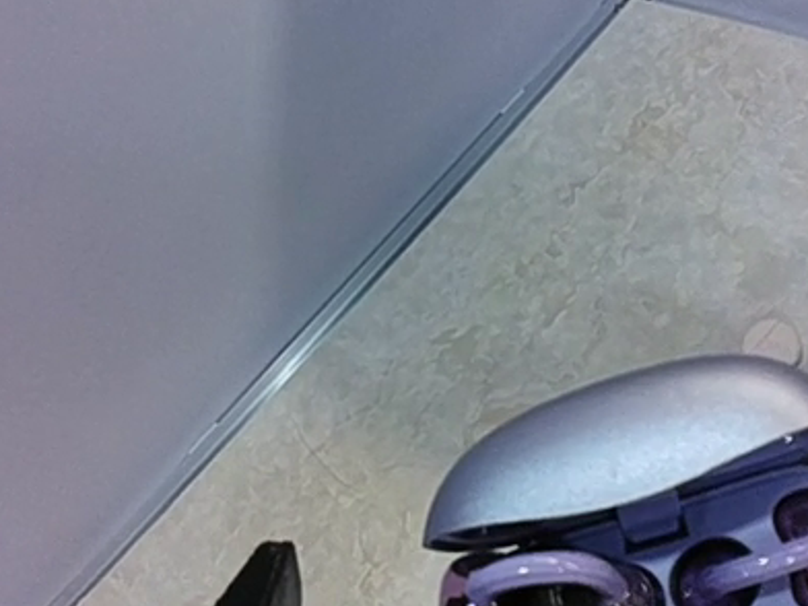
the domed lid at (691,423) lateral side relative to the gripper: Right.
TCP vertical move in camera frame for the domed lid: Up.
